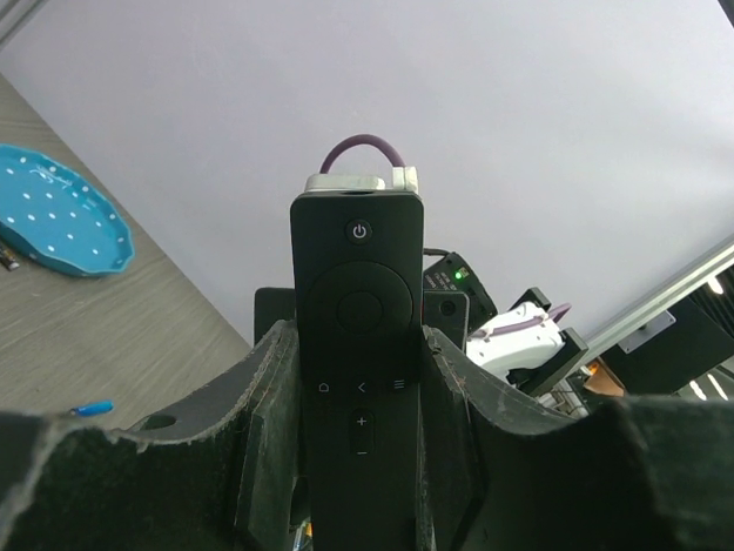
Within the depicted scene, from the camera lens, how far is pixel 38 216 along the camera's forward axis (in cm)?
53.8

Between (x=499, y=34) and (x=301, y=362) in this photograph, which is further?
(x=499, y=34)

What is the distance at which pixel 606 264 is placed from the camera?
2.629 ft

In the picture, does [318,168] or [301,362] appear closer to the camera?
[301,362]

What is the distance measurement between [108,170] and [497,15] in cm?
66.8

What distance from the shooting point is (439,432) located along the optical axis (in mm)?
101

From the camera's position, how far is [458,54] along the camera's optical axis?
72.0cm

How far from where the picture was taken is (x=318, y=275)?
0.448 feet

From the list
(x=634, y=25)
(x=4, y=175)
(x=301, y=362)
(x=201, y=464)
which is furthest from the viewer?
(x=634, y=25)

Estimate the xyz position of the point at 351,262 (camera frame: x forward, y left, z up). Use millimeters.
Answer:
(135, 4, 4)

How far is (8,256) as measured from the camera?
18.38 inches

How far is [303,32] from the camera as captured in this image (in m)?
0.71

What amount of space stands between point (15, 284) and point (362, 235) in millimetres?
480

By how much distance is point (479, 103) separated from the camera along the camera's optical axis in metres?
0.74

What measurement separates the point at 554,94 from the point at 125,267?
0.69 metres

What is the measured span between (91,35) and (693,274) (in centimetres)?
106.7

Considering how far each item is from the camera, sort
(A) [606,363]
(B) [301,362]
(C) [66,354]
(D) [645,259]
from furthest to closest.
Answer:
(A) [606,363] → (D) [645,259] → (C) [66,354] → (B) [301,362]

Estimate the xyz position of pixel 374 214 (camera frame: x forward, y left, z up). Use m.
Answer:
(0.133, -0.002, 0.017)

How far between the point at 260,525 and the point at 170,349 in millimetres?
574

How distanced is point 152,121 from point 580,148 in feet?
2.29

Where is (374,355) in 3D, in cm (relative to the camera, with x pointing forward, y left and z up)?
(14.3, -0.2, -2.5)

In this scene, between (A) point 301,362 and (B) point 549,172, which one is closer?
(A) point 301,362

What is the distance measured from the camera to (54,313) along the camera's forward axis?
0.48 m
